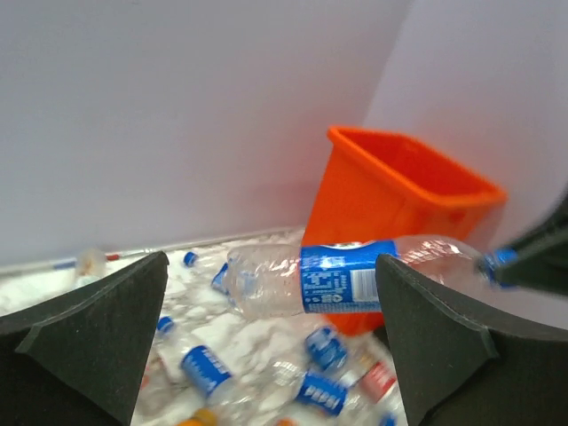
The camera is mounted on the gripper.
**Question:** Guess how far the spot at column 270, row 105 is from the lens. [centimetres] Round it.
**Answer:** Roughly 77 centimetres.

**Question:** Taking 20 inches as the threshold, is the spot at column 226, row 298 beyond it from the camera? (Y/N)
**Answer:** Y.

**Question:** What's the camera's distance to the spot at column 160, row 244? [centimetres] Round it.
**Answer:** Roughly 82 centimetres.

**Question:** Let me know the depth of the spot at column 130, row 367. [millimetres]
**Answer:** Roughly 113 millimetres.

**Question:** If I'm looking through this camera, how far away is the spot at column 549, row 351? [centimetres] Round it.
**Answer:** Roughly 5 centimetres.

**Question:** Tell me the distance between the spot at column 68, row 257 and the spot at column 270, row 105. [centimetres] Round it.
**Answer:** Roughly 53 centimetres.

